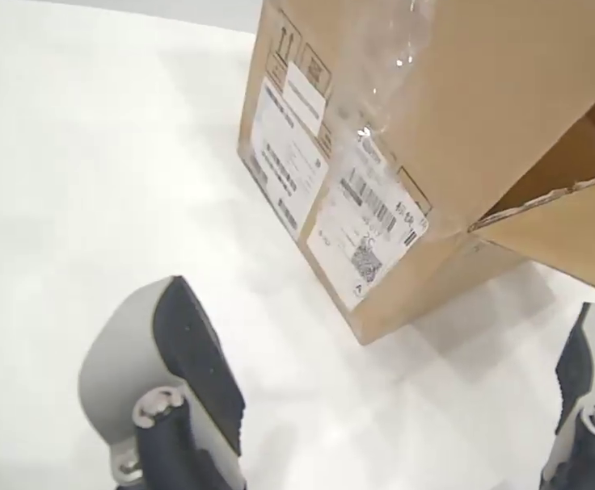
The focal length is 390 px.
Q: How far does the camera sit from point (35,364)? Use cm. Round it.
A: 27 cm
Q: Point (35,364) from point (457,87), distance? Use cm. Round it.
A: 30 cm
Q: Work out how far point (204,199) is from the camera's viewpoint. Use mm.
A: 377 mm
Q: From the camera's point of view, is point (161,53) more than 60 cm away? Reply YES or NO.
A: NO
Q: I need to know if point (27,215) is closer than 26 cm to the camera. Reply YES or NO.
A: NO
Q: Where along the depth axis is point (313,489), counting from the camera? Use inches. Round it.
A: 10 in
